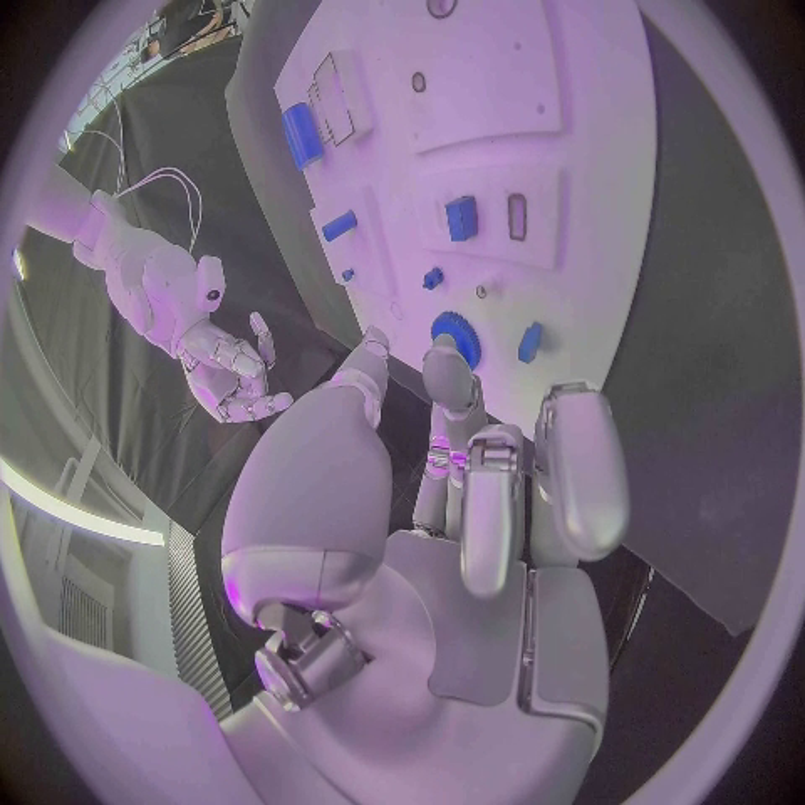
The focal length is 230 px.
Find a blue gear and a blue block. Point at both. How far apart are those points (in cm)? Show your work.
Blue gear: at (448, 322), depth ≈ 21.7 cm
Blue block: at (462, 213), depth ≈ 12.6 cm
Difference across the image ≈ 3.5 cm
Depth difference = 21.7 − 12.6 = 9.1 cm
Straight-line distance = √(difference across the image² + depth difference²) = √(3.5² + 9.1²) = 9.7 cm
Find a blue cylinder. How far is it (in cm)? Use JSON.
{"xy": [336, 227], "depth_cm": 20.7}
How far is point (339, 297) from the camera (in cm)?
43.0
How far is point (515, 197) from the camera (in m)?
0.106
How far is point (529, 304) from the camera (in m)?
0.151
